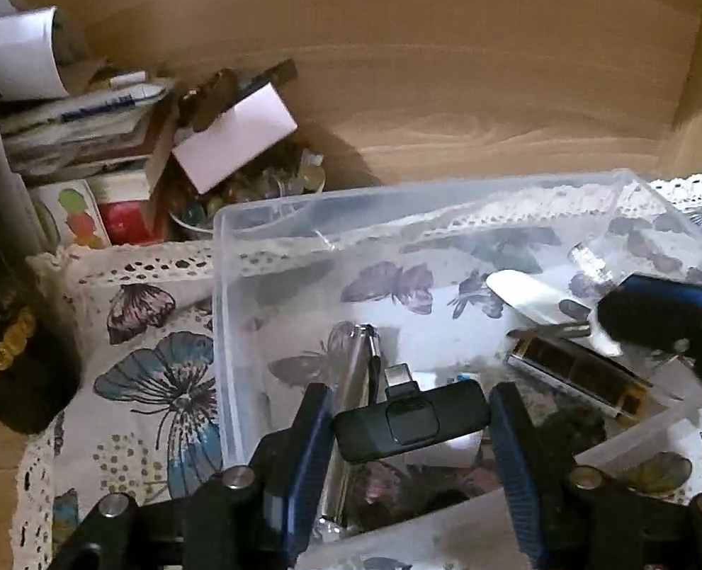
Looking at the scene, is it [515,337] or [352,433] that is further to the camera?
[515,337]

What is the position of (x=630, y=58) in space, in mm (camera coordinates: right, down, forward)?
(265, -227, 319)

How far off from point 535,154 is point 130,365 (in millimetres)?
379

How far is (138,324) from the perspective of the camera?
8.89 inches

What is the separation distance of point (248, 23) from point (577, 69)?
0.941ft

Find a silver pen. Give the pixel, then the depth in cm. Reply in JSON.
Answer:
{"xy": [352, 388], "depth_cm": 19.4}

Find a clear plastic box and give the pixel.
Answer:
(244, 224)

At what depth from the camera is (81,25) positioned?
0.727 feet

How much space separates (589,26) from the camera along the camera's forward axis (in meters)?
0.295

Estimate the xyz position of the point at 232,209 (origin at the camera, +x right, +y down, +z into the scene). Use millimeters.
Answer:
(-56, -35, 199)

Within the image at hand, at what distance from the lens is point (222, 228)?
7.33 inches

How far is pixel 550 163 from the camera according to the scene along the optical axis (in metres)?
0.390

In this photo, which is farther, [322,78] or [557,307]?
[322,78]

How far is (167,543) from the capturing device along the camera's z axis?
0.224 ft

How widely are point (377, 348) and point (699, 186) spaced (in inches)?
15.40

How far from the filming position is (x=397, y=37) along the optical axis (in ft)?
0.940

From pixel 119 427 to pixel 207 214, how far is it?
0.131 metres

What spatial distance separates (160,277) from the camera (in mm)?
236

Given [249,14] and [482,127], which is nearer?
[249,14]

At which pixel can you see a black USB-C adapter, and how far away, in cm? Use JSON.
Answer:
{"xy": [413, 427], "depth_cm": 11.1}
